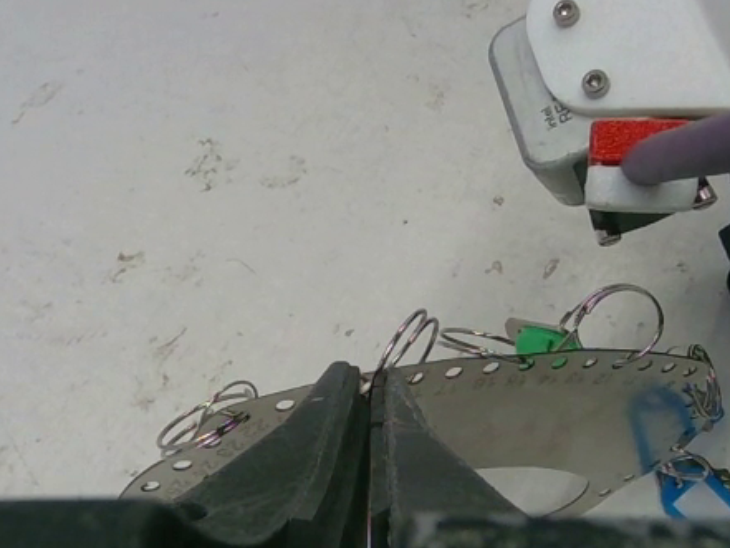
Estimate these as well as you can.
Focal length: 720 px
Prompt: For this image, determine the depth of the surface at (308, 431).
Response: 103mm

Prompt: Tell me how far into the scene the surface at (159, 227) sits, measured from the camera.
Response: 375mm

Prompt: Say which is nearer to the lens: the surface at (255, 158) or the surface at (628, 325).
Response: the surface at (628, 325)

